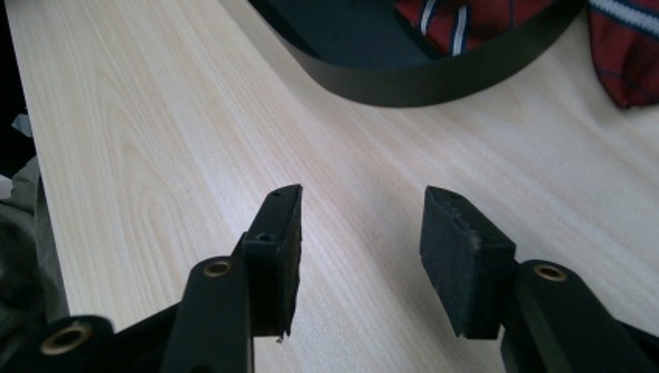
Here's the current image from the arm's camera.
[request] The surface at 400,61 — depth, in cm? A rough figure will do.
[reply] Somewhere near 16 cm.
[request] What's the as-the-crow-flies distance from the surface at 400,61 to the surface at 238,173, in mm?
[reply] Best guess: 99 mm.
